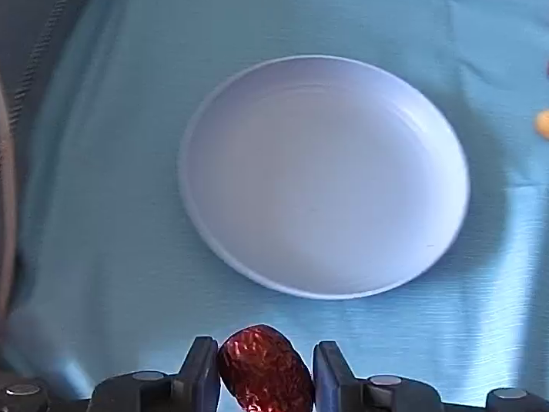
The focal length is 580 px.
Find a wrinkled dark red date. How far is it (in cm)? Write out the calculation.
Location: (262, 368)
Opposite edges: (237, 402), (298, 356)
Size in pixels = sqrt((298 - 237)^2 + (402 - 356)^2) = 76 px
Actual size ≈ 1.9 cm
Distance from the camera = focal length * actual size / size in pixels = 580 * 1.9 / 76 = 14.5 cm
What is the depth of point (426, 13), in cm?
50.8
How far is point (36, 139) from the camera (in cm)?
40.9
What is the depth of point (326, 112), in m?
0.43
